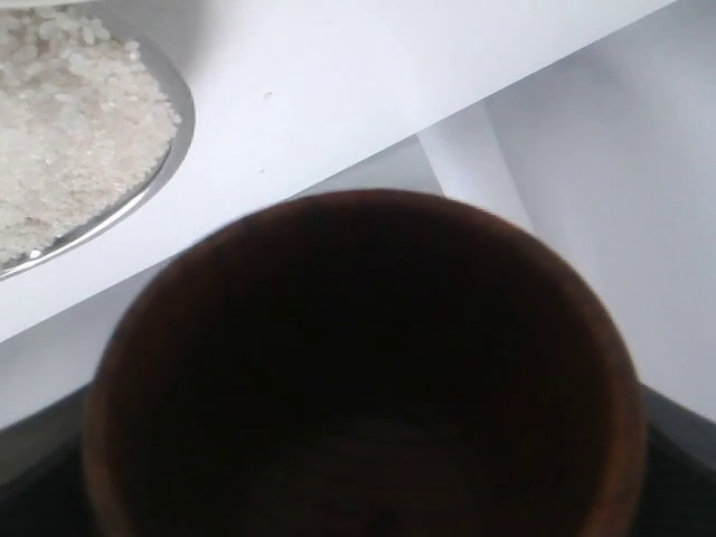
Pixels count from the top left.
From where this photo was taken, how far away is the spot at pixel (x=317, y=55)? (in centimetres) 28.3 centimetres
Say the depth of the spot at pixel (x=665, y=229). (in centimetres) 51.9 centimetres
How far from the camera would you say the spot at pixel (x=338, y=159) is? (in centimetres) 46.3 centimetres
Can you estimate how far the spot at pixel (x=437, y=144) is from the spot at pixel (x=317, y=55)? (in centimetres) 27.8 centimetres
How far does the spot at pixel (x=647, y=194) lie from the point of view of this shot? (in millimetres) 527 millimetres
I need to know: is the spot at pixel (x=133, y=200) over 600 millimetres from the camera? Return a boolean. False
